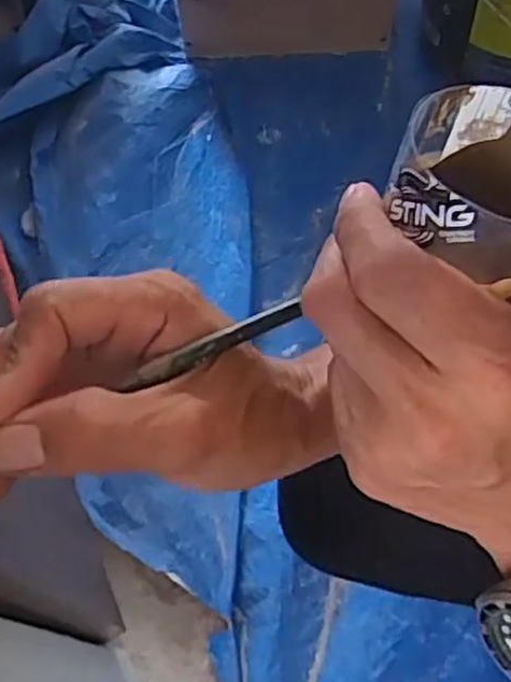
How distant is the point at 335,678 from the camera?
0.67m

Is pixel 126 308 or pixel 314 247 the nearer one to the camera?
pixel 126 308

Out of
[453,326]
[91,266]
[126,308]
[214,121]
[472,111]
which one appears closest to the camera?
[453,326]

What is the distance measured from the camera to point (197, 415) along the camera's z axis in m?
0.26

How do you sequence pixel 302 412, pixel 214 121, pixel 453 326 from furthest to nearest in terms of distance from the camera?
pixel 214 121
pixel 302 412
pixel 453 326

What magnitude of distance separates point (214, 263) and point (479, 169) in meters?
0.60

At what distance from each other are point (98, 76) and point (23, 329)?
711 millimetres

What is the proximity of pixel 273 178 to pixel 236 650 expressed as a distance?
0.50 m

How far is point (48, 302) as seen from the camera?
0.845 ft

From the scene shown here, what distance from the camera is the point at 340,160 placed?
2.951 feet

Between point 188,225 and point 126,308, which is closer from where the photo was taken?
point 126,308

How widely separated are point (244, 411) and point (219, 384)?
15mm

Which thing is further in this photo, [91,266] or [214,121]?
[214,121]

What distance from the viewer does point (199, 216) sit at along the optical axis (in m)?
0.84

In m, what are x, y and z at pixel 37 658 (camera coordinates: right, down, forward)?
(-0.113, 0.162, 0.425)

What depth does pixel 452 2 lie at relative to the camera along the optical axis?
2.671 ft

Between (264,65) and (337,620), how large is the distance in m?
0.65

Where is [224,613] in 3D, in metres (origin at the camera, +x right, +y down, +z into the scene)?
(-0.026, 0.227, 0.684)

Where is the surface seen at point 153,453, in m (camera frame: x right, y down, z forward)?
(-0.033, 0.035, 0.254)

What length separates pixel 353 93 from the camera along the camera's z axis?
0.93m

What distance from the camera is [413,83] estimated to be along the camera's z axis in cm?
91.6

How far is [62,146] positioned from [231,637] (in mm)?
541

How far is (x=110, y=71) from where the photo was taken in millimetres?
891
